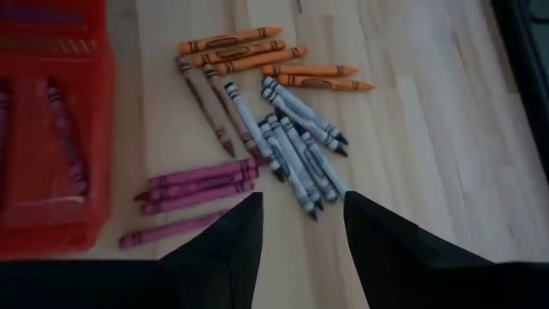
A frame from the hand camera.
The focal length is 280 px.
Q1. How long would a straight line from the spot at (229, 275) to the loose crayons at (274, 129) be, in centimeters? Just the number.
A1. 17.6

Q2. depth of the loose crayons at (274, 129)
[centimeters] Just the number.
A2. 22.9

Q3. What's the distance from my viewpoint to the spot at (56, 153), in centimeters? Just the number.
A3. 19.2

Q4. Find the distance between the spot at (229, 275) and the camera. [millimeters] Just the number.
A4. 60

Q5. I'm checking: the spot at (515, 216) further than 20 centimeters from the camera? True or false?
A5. true

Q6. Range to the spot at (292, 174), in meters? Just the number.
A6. 0.224

